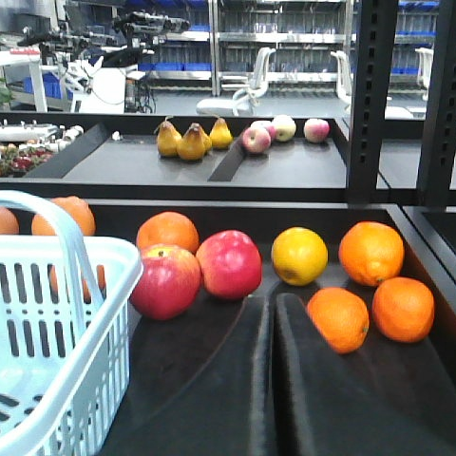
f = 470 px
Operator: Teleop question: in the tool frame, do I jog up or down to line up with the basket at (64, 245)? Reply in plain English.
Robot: In the gripper's own frame, the vertical direction toward the basket at (64, 245) is down.
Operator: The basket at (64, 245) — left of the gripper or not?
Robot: Yes
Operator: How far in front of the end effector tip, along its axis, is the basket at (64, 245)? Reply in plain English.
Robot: Along the tool axis, the basket at (64, 245) sits beyond the tool tip by 19.0 cm.
